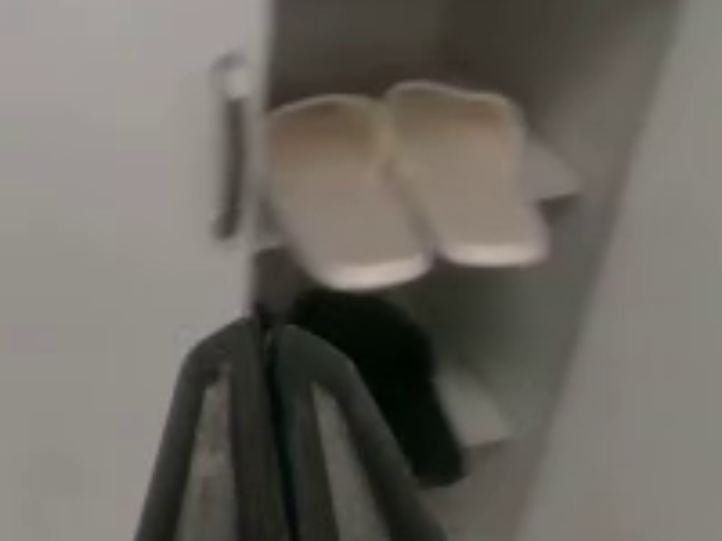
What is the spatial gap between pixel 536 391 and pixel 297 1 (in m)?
0.359

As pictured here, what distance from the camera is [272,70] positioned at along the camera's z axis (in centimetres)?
96.6

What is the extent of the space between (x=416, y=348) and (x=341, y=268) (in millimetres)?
348

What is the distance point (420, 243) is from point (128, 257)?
0.197 metres

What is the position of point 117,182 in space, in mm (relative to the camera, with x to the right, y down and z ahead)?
(-121, -44, 577)

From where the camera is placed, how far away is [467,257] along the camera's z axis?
73.5cm

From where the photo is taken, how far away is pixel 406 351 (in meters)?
1.023

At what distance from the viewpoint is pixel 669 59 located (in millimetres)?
757

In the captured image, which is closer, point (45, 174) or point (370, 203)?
point (45, 174)

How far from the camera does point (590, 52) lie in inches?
32.91

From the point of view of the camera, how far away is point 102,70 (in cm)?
53.9

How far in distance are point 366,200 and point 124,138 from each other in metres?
0.235

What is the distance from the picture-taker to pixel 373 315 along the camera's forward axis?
1.034 m

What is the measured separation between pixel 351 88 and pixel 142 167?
447mm

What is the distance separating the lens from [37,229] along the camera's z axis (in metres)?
0.569

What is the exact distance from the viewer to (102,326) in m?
0.624

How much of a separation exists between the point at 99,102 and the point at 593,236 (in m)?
0.429

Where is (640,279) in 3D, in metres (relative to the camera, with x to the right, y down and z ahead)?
(0.180, 0.008, 0.821)

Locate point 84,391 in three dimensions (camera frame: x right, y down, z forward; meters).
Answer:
(-0.155, 0.067, 0.645)
